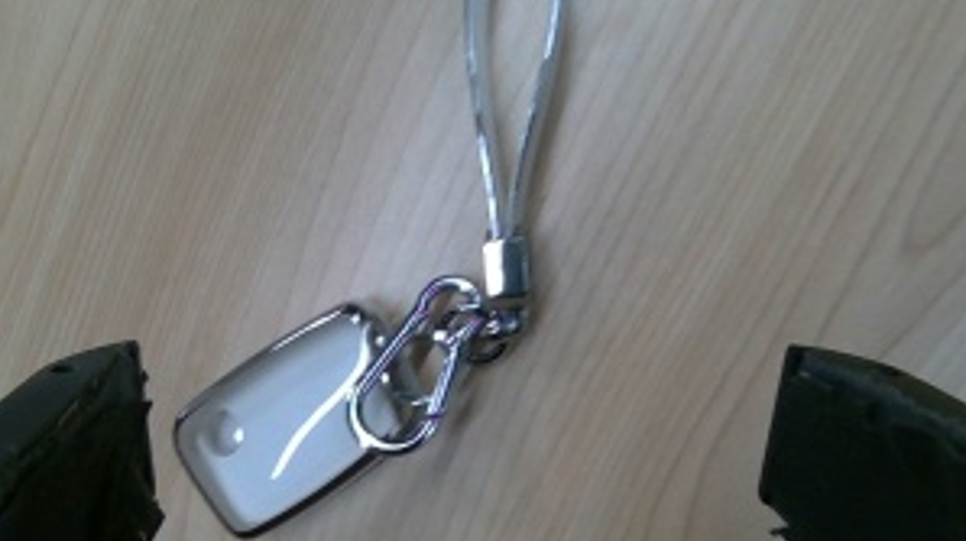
Q: Measure the width of the silver carabiner clip at 445,322 from the image. [inches]
A: 0.8
Q: Length of the silver carabiner clip at 445,322? [inches]
A: 1.8
Q: I want to know how far the small glossy key fob at 267,448 is from the silver carabiner clip at 445,322. [inches]
A: 2.2
